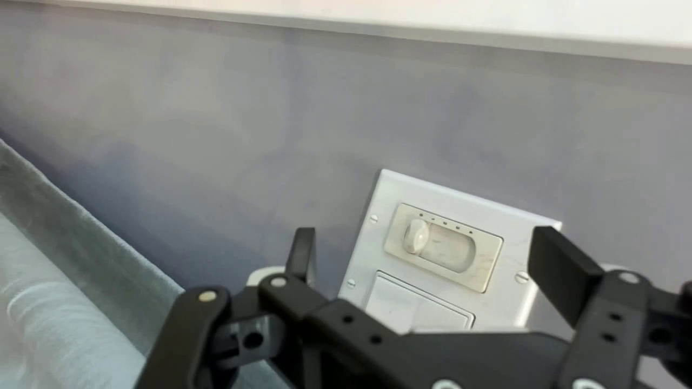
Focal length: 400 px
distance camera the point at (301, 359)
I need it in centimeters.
9.9 cm

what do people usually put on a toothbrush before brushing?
toothpaste

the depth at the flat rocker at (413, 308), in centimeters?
24.3 cm

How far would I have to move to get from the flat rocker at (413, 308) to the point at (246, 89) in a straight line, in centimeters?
23.9 cm

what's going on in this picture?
a black gripper is held near a wall that has a white panel with a slider and a flat switch, with some soft pale fabric off to the left.

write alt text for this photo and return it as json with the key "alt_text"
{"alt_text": "a black robot gripper in front of a white switch panel on a grayish purple wall, with pale fabric at the lower left"}

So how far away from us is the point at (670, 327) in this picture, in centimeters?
11.1 cm

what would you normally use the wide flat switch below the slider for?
turning something like a light on or off

